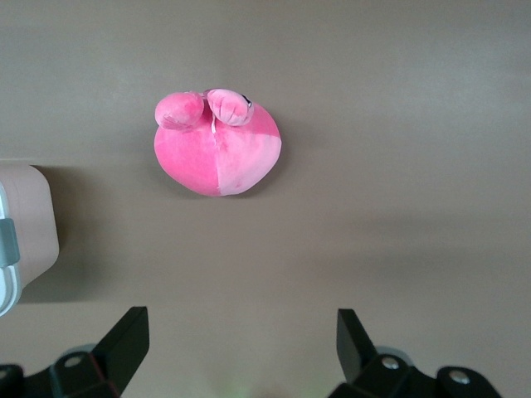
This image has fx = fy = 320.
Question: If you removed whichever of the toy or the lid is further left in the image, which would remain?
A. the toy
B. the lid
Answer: A.

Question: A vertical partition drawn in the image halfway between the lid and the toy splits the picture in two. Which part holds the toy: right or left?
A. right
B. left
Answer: A.

